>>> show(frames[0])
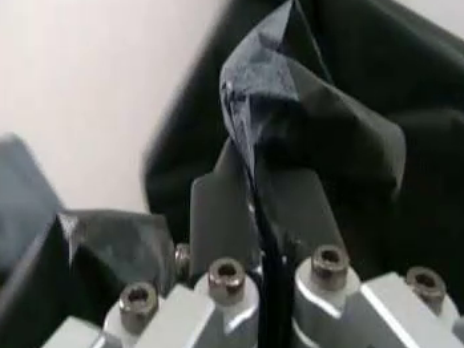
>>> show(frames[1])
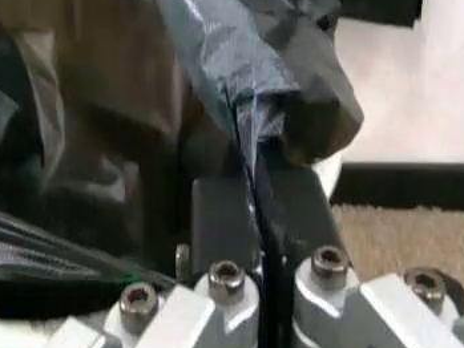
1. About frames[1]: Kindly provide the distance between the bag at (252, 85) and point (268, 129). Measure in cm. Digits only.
1.0
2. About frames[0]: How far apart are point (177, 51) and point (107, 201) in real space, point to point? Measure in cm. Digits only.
15.7
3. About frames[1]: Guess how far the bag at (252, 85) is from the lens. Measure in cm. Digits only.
11.5
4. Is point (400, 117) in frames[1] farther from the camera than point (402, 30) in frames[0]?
Yes.
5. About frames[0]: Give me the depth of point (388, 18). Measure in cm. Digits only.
33.4
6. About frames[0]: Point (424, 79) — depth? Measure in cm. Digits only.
32.3
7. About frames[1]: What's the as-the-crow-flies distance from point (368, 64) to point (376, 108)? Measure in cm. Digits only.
4.4
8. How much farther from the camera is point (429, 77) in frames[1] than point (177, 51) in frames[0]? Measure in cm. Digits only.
6.9
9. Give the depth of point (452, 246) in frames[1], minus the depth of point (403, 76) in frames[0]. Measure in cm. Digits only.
19.7
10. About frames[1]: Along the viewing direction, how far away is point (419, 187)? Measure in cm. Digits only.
56.4
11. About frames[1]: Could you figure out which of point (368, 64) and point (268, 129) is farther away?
point (368, 64)
